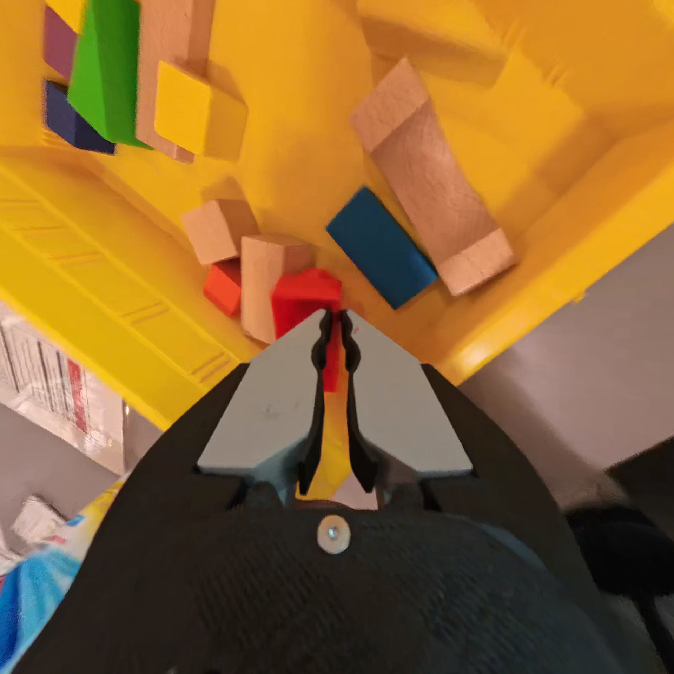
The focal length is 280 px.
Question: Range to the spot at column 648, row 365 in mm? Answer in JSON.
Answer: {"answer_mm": 148}

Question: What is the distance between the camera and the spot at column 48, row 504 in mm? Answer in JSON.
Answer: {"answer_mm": 516}

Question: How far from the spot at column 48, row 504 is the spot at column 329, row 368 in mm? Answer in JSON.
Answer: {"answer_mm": 697}

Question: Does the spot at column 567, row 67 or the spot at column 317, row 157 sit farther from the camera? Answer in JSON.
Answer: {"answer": "spot at column 317, row 157"}

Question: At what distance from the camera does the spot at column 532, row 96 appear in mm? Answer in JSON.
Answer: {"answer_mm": 122}

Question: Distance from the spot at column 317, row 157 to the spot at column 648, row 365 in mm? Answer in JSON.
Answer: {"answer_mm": 209}

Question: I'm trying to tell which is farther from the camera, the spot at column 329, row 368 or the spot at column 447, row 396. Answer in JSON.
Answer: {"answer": "spot at column 329, row 368"}

